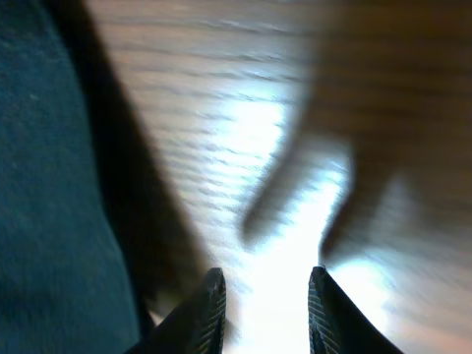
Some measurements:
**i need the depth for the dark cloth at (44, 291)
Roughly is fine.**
About 0.14 m

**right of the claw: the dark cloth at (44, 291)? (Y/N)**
N

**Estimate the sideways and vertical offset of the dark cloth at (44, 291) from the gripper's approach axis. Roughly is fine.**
Left: 0.10 m and down: 0.03 m

